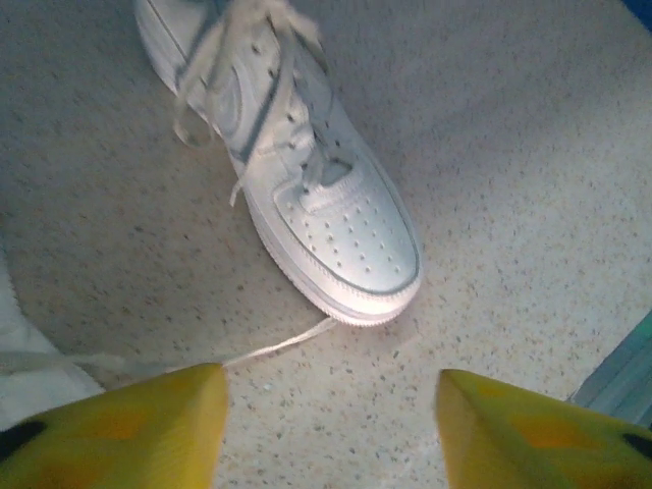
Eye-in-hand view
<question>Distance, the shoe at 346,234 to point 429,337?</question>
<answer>11 cm</answer>
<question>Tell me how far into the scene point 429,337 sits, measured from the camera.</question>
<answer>27 cm</answer>
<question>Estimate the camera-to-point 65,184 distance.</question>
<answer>25 cm</answer>
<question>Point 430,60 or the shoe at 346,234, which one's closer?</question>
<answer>The shoe at 346,234</answer>
